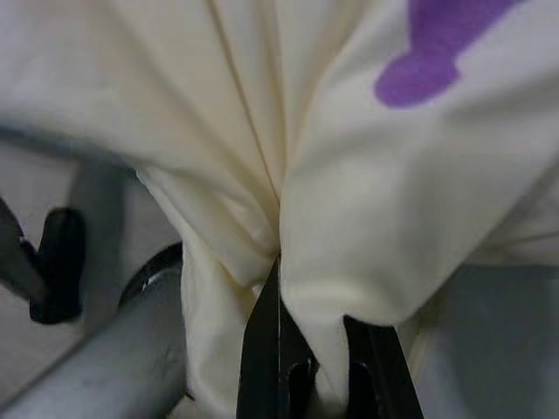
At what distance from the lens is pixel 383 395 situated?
0.062 meters

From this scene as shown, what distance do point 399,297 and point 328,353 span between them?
1.8 cm

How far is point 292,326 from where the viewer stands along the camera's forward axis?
0.225ft

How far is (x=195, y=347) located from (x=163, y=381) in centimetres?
9.3

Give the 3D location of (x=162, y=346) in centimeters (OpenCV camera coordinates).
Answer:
(-5.8, 7.1, 17.5)

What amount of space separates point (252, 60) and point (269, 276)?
0.052m

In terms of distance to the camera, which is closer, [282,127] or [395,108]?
[395,108]

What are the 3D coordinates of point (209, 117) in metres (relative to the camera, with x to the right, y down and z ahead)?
(-0.017, -0.022, 0.089)

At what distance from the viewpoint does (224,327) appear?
0.298ft

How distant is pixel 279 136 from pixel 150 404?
14.4cm

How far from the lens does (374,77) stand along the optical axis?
0.221 ft

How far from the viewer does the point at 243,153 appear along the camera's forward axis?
0.296 feet

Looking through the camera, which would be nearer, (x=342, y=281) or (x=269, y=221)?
(x=342, y=281)

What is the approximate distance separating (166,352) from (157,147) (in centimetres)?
12.5

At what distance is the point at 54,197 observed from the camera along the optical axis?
63.6 cm

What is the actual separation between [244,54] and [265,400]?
76mm

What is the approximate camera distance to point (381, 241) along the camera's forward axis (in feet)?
0.215

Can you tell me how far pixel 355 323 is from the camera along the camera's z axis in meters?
0.067

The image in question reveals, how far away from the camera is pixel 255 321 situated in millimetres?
70

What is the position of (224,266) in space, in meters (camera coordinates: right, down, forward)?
(-0.014, 0.017, 0.094)
